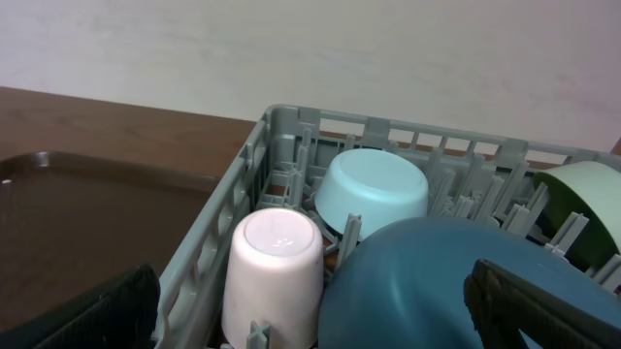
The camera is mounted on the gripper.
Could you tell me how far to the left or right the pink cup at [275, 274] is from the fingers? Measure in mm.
Roughly 19 mm to the left for the pink cup at [275, 274].
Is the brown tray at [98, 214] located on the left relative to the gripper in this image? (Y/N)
Y
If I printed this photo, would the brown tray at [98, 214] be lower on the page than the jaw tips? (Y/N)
N.
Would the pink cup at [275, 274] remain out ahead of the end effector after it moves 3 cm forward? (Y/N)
Y
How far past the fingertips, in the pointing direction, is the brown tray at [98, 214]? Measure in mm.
The brown tray at [98, 214] is 218 mm ahead.
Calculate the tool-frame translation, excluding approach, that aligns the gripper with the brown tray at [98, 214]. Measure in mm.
Aligning the claw with the brown tray at [98, 214] in the gripper's own frame takes 230 mm to the left and 112 mm down.
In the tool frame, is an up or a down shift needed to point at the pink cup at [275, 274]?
To aim directly at the pink cup at [275, 274], the end effector must shift, in its own frame, down.
